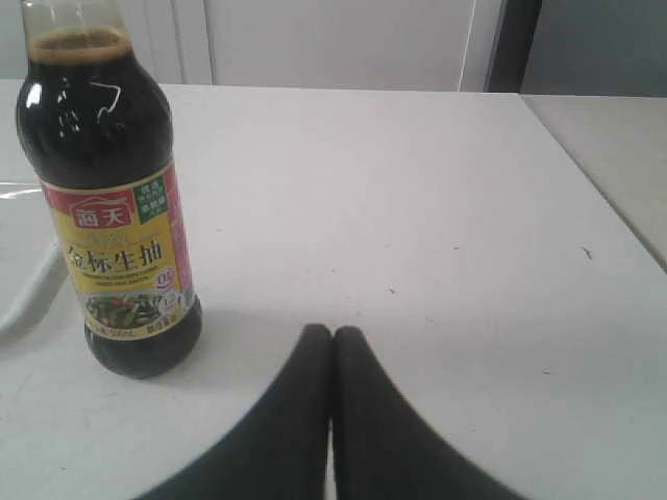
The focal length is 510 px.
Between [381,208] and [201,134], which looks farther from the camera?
[201,134]

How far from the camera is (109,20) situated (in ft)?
0.722

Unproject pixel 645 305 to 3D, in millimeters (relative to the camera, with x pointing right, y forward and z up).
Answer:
(223, 369, -56)

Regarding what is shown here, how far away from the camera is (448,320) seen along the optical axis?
354 mm

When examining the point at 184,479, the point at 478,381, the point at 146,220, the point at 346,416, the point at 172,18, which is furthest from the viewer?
the point at 172,18

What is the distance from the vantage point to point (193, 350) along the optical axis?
0.329 metres

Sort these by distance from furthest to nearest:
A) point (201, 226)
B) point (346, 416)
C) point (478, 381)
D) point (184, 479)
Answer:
point (201, 226)
point (478, 381)
point (346, 416)
point (184, 479)

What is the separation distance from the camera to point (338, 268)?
0.398 metres

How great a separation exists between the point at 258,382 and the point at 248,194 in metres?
0.219

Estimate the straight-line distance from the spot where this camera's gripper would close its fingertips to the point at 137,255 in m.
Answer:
0.164

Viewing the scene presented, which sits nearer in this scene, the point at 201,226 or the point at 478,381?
the point at 478,381

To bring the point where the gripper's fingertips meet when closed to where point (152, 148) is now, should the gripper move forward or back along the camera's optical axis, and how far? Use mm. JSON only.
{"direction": "forward", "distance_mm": 112}

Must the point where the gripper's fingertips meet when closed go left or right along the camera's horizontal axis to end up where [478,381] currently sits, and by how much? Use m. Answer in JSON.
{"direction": "right", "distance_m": 0.089}

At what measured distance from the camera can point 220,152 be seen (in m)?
0.554

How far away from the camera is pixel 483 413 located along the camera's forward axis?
0.294 meters

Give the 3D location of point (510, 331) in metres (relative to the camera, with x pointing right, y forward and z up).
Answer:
(0.119, 0.345, -0.070)

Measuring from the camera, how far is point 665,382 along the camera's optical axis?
0.313m

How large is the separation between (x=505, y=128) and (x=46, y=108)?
52.0 cm

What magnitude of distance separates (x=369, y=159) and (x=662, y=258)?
0.277 m

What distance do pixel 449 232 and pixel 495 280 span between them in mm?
66

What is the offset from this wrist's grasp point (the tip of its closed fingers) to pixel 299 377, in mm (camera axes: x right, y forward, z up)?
(-5, -30, 5)

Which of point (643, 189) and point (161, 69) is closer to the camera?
point (643, 189)

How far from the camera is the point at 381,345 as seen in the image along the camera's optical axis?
1.095 ft

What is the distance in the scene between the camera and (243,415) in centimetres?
29.0

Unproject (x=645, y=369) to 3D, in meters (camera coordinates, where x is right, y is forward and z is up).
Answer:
(0.194, 0.321, -0.088)

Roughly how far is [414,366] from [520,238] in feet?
0.569

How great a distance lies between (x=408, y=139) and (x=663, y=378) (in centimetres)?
35.4
